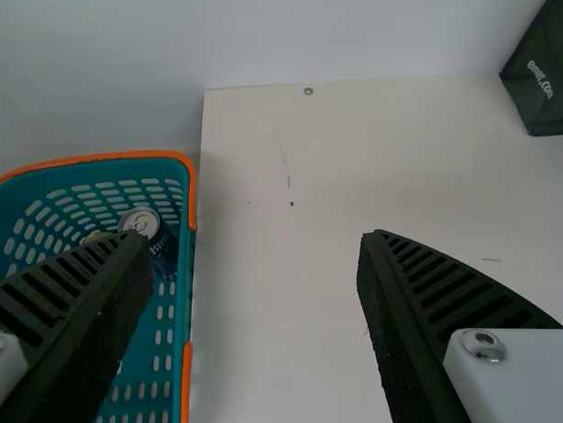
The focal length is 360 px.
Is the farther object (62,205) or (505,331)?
(62,205)

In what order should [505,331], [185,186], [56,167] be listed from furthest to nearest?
[56,167] > [185,186] > [505,331]

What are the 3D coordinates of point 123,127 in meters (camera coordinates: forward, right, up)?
(0.637, -0.285, 0.152)

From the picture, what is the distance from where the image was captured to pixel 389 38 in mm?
514

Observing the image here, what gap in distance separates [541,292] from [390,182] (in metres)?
0.219

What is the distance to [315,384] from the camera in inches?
15.00

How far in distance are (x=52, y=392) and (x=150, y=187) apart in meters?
0.486

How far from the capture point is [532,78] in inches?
19.99

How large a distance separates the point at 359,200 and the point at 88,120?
0.485m

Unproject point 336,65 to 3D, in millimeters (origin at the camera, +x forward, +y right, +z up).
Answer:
(549, 85, 227)

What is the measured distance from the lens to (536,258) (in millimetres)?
436

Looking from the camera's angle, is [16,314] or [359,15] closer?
[16,314]

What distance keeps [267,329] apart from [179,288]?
0.378ft

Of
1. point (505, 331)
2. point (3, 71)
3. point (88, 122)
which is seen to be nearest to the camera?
point (505, 331)

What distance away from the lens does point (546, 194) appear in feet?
1.556

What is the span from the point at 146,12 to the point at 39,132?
13.14 inches

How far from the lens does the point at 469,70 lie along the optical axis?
1.882ft

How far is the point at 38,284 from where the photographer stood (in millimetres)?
86

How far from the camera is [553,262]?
0.432m

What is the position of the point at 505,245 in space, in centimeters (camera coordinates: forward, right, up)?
(44.4, 28.1, -4.2)

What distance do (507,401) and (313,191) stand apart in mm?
434

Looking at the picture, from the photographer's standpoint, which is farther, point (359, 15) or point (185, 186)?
point (359, 15)

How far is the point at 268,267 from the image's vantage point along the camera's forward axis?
0.441m
